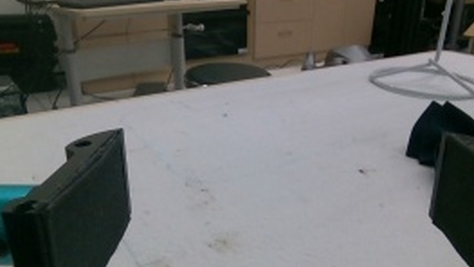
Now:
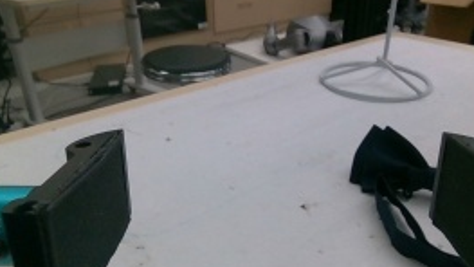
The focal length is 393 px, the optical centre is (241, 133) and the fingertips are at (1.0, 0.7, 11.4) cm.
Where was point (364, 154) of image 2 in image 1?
[423, 128]
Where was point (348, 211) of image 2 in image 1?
[407, 177]
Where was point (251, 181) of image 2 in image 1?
[308, 149]
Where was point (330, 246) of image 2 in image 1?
[389, 202]
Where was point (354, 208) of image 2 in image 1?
[412, 175]
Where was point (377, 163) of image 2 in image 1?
[436, 135]
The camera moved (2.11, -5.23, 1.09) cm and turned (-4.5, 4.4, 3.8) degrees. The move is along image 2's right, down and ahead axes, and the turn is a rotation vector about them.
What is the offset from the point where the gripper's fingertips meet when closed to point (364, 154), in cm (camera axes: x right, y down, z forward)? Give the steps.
Match in image 1: (423, 128)
Lens distortion: small
With the camera's turn undone = (423, 128) rotated by (4.5, -4.4, -3.8) degrees = (387, 87)
Disparity in y = 87 − 154 = -67 px
Pixels from centre = 87 − 133 = -46 px
Depth = (focal length × move down − pixels from centre × move ahead) / disparity = (393 × (-5.23) − (-46) × 1.09) / (-67) = (-2055.39 − (-50.14)) / (-67) = -2005.25 / (-67) = 29.9 cm
Right of the camera = (x − centre x) × depth / focal length = (364 − 241) × 29.9 / 393 = 9.4 cm
Down from the camera = (y − centre y) × depth / focal length = (154 − 133) × 29.9 / 393 = 1.6 cm
From the fingertips = (right, down, depth) − fingertips = (9.4, 1.6, 29.9) − (1.0, 0.7, 11.4) = (8.4, 0.9, 18.5) cm
Between the fingers? no
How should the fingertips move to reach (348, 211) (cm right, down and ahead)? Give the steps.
Match in image 1: (407, 177)
Lens distortion: small
With the camera's turn undone = (407, 177) rotated by (4.5, -4.4, -3.8) degrees = (373, 135)
Disparity in y = 135 − 211 = -76 px
Pixels from centre = 135 − 133 = 2 px
Depth = (focal length × move down − pixels from centre × move ahead) / disparity = (393 × (-5.23) − 2 × 1.09) / (-76) = (-2055.39 − 2.18) / (-76) = -2057.57 / (-76) = 27.1 cm
Right of the camera = (x − centre x) × depth / focal length = (348 − 241) × 27.1 / 393 = 7.4 cm
Down from the camera = (y − centre y) × depth / focal length = (211 − 133) × 27.1 / 393 = 5.4 cm
From the fingertips = (right, down, depth) − fingertips = (7.4, 5.4, 27.1) − (1.0, 0.7, 11.4) = (6.4, 4.7, 15.7) cm
Between the fingers? no
